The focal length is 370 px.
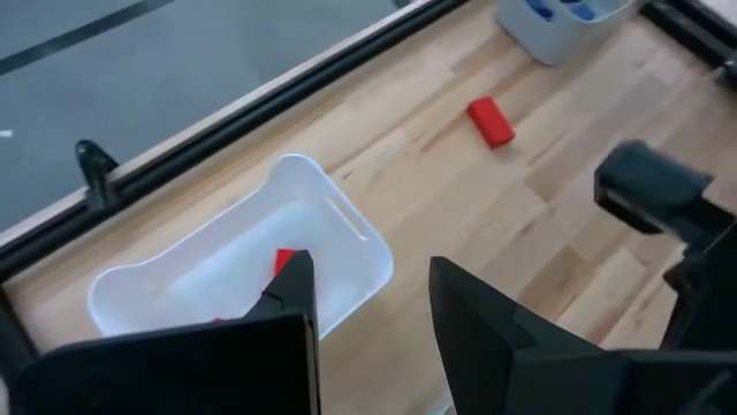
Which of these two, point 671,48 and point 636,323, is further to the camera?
point 671,48

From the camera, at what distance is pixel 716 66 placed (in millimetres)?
529

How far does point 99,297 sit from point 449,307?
32.3 cm

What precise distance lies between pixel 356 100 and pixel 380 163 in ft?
0.283

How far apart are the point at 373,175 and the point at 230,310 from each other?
0.641ft

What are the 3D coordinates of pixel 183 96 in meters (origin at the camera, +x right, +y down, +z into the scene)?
(-0.716, -0.439, 1.417)

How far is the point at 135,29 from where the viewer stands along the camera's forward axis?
1512 millimetres

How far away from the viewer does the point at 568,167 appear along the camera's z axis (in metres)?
0.439

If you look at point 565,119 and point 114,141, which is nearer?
point 565,119

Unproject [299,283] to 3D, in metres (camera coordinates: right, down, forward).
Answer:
(-0.015, 0.016, 0.081)

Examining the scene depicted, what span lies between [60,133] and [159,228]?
134.2 centimetres

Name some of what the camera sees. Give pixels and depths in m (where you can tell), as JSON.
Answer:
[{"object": "red block", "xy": [281, 257]}, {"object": "white bin", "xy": [347, 232], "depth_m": 0.378}]

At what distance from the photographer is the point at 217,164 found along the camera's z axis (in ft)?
1.281

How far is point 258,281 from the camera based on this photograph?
13.79 inches

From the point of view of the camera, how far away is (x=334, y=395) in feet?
1.057

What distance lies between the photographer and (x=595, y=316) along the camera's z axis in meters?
0.375

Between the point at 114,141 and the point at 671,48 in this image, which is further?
the point at 114,141

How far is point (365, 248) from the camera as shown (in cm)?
37.4
